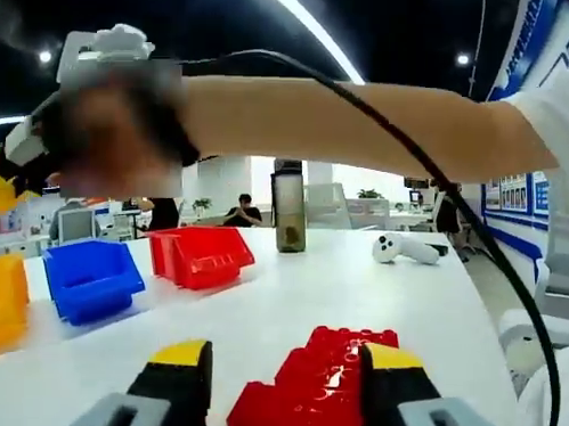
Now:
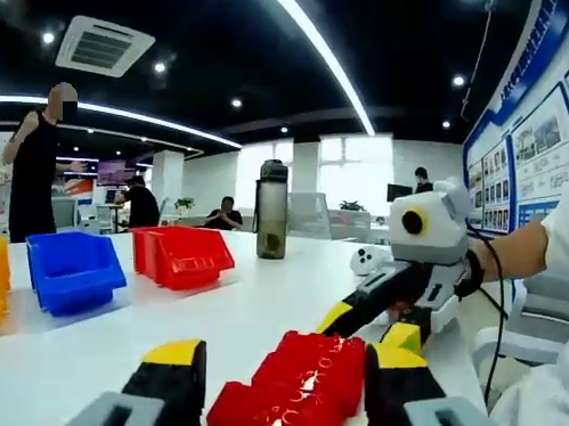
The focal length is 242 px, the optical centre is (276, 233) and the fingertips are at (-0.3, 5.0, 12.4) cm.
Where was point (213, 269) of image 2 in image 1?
[233, 266]
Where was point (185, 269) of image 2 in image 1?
[204, 268]
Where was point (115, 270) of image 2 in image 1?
[133, 275]
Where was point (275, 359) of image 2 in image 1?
[298, 356]
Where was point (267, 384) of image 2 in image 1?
[290, 382]
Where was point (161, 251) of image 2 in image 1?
[178, 252]
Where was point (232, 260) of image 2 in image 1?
[251, 256]
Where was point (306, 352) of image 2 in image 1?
[332, 347]
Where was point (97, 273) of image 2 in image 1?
[114, 280]
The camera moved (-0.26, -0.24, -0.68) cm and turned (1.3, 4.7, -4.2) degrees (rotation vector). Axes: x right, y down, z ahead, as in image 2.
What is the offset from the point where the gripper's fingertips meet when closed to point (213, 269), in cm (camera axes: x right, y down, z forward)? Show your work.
Match in image 1: (233, 266)
Lens distortion: small
Corrected for the turn = (233, 266) rotated by (-1.3, -4.7, 4.2) degrees = (209, 268)
Disparity in x = 209 - 213 = -4 px, too small to triangulate
Depth by eye ≈ 34.9 cm
Right of the camera ≈ -9.4 cm
Down from the camera ≈ 5.3 cm
Offset = (right, down, depth) - fingertips = (-9.4, 5.3, 34.9) - (-0.3, 5.0, 12.4) = (-9.1, 0.3, 22.5) cm
Would the fingertips close on that exact spot? no
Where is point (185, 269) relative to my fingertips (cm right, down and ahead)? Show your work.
Match in image 1: (204, 268)
Lens distortion: small
Corrected for the turn = (204, 268) rotated by (-1.3, -4.7, 4.2) degrees = (179, 268)
Disparity in x = 179 - 185 = -6 px, too small to triangulate
Depth by eye ≈ 31.2 cm
Right of the camera ≈ -12.5 cm
Down from the camera ≈ 4.9 cm
Offset = (right, down, depth) - fingertips = (-12.5, 4.9, 31.2) - (-0.3, 5.0, 12.4) = (-12.2, -0.1, 18.8) cm
Would the fingertips close on that exact spot? no
